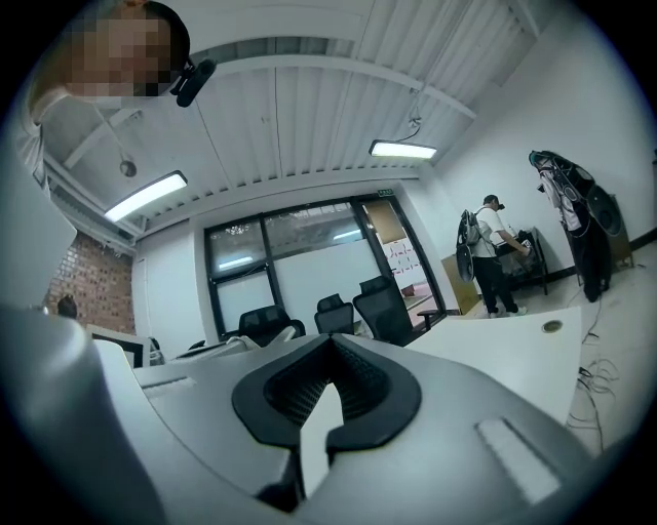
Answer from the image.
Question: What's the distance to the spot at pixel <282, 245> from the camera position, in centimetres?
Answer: Around 225.1 cm

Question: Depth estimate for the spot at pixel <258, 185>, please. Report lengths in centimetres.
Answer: Around 202.6 cm

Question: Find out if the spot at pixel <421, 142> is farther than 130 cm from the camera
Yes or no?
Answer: Yes

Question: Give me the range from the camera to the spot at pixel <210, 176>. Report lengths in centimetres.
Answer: Around 157.2 cm

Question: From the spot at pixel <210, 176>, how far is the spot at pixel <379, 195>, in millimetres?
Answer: Around 2608 mm

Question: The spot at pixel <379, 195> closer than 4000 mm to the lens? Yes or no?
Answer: Yes

